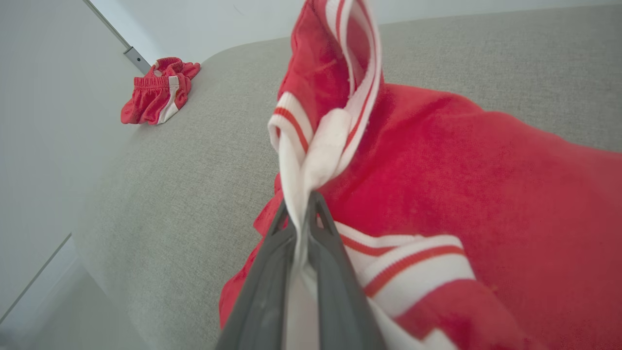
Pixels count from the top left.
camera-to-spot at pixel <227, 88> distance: 35.5 centimetres.
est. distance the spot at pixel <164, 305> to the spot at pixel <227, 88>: 29.6 centimetres.
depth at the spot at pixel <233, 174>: 23.7 centimetres.
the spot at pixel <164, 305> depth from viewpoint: 20.5 centimetres.
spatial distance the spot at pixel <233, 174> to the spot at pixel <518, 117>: 22.9 centimetres.
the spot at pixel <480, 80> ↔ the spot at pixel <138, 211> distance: 37.6 centimetres.
